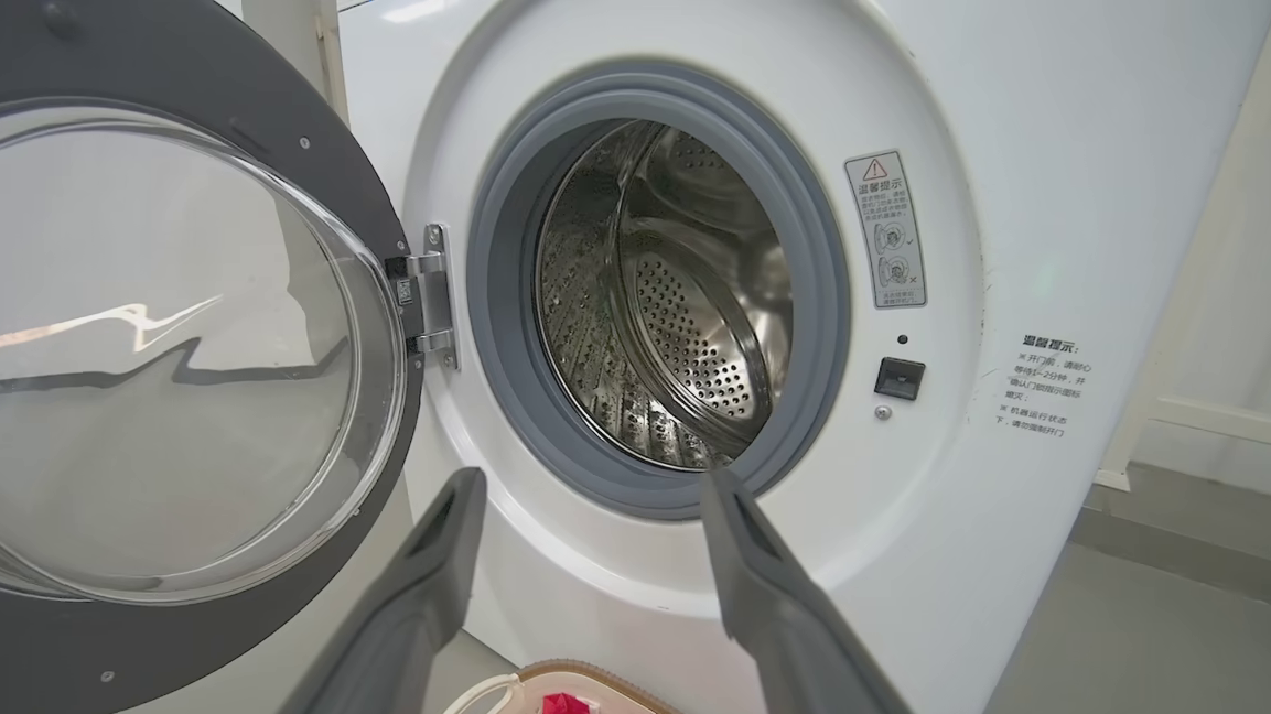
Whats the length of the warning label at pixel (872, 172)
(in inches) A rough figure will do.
3 inches.
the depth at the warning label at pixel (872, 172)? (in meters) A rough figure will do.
0.28 meters.
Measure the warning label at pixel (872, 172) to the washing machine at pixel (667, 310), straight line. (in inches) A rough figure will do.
18 inches.
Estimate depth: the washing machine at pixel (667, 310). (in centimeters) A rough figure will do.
74 centimeters.
